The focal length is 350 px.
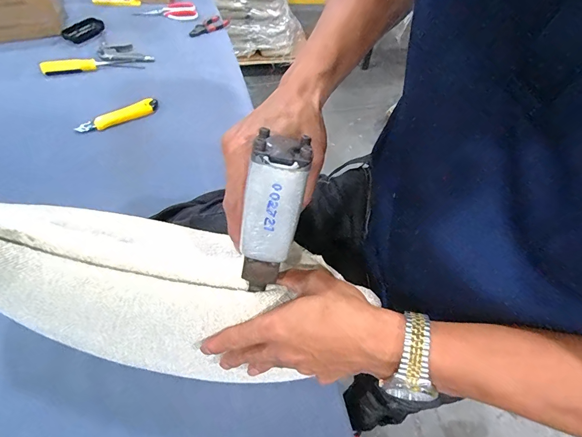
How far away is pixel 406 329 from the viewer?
9.57 inches

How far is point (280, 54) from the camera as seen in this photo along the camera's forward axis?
225.4 cm

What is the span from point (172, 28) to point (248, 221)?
969mm

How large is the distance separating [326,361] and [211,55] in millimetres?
923

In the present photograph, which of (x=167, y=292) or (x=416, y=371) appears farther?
(x=167, y=292)

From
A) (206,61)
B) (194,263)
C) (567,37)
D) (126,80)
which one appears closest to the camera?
(567,37)

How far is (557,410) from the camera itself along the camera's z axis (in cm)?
20.8

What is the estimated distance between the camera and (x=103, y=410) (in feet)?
1.322

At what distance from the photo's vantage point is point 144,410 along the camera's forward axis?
0.406 meters

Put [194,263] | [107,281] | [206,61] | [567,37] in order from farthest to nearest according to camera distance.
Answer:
1. [206,61]
2. [194,263]
3. [107,281]
4. [567,37]

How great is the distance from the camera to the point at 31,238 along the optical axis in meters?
0.306

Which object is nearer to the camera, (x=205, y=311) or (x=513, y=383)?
(x=513, y=383)

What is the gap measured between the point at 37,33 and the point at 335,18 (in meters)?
1.078

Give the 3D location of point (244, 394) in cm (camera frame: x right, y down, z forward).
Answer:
(-5.7, 21.5, 43.2)

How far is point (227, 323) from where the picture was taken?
0.312 meters

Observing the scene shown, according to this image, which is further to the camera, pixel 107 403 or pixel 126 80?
pixel 126 80

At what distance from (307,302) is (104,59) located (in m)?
0.891

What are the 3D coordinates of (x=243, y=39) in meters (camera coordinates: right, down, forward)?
(-0.283, -1.064, 2.110)

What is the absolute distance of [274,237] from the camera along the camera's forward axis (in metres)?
0.260

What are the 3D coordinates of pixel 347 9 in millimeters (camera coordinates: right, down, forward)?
(49, -182, 311)

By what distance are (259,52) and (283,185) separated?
2224 mm

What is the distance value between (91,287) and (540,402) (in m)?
0.333

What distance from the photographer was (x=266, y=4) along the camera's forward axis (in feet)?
6.641
